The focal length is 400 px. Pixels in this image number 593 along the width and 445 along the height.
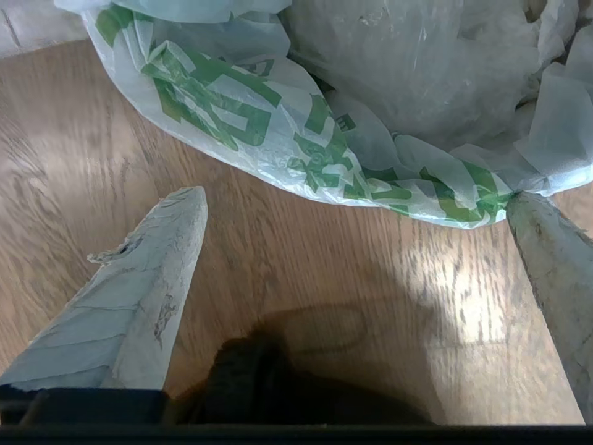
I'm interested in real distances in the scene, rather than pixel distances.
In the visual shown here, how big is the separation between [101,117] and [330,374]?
44.0 centimetres

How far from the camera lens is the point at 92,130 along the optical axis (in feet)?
1.621

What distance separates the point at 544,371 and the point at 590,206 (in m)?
0.225

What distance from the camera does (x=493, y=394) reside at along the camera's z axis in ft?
1.692

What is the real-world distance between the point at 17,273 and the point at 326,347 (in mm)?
444

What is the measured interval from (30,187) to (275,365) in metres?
0.389

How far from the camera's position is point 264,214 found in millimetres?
489

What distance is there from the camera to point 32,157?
20.50 inches

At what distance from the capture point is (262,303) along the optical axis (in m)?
0.529

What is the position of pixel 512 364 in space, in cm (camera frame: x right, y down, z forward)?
(28.3, 18.7, 49.6)

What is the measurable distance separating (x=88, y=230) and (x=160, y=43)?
1.583 feet

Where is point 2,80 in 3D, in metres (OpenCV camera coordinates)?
(-0.348, -0.168, 0.495)

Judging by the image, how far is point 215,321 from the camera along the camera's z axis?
1.806 feet

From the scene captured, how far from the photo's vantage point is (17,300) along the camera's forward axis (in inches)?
23.52

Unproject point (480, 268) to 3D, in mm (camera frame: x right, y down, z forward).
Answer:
(221, 56, 461)

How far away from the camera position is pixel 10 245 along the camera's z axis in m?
0.569

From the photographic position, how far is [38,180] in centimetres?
52.9

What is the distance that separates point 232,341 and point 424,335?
10.19 inches
